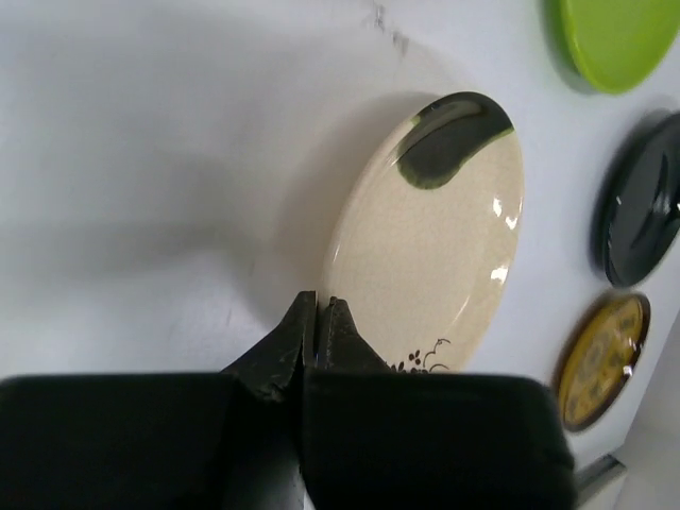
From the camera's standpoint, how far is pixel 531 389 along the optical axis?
0.033 meters

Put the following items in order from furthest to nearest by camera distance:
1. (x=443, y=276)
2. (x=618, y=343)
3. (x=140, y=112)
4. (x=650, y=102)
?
(x=618, y=343)
(x=650, y=102)
(x=443, y=276)
(x=140, y=112)

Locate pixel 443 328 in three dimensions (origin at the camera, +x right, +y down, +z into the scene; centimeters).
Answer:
(5.8, 3.9, 23.4)

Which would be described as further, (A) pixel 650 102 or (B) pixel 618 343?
(B) pixel 618 343

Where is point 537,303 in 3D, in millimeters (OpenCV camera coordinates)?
(154, 35, 325)

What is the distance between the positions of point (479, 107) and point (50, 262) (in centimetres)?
18.8

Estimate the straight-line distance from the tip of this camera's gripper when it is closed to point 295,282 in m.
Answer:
0.046

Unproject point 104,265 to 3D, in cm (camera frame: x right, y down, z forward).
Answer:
(-8.3, 0.2, 14.6)

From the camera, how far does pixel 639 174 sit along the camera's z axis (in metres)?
0.333

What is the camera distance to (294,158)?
0.174m

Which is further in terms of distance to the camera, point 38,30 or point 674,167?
point 674,167

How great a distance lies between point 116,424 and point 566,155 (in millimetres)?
319

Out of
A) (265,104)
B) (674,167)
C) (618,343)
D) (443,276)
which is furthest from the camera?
(618,343)

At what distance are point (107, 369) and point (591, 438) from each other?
1.840 feet

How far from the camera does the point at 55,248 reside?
0.136 metres

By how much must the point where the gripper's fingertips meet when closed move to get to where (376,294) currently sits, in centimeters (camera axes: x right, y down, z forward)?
(2.4, 0.0, 5.1)

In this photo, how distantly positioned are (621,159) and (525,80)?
5.96 inches

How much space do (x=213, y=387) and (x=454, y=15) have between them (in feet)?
0.703

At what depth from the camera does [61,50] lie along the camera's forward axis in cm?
12.2

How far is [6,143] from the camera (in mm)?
121

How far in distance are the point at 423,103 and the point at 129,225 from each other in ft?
0.468

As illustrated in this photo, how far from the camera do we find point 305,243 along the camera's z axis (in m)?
0.189

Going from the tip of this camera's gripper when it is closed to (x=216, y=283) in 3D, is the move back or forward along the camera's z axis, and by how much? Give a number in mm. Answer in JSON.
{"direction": "forward", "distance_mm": 22}

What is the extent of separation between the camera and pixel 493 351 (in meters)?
0.310

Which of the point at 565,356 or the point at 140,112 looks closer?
the point at 140,112

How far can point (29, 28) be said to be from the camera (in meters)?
0.117

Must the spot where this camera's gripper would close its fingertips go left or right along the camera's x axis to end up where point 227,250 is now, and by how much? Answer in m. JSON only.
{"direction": "left", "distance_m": 0.040}
